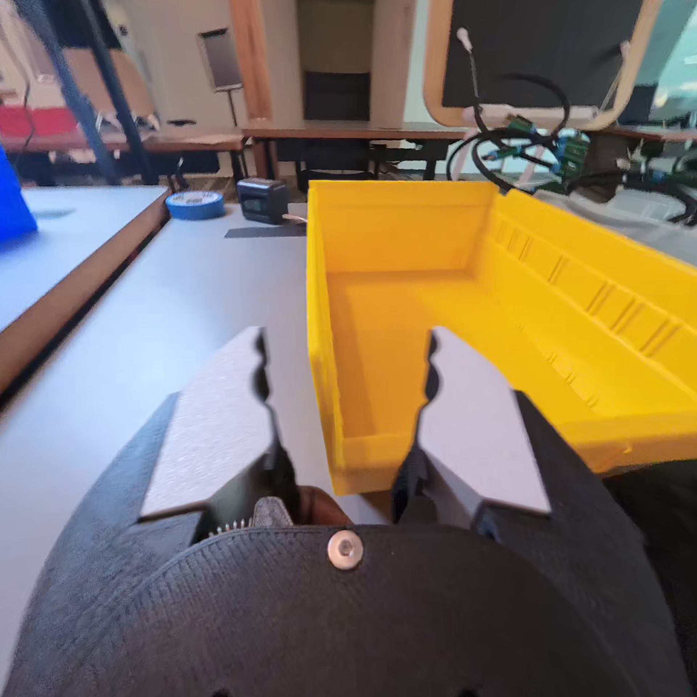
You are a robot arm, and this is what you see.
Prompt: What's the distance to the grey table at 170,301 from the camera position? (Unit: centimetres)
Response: 31.3 cm.

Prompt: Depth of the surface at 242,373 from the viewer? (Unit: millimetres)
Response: 96 mm.

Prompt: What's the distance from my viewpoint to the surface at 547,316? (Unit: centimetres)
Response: 25.7 cm.

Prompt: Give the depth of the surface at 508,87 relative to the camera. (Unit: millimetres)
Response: 410 mm.

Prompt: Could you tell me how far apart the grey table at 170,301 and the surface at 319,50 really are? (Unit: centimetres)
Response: 632.2 cm.

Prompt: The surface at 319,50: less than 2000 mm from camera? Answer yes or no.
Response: No.

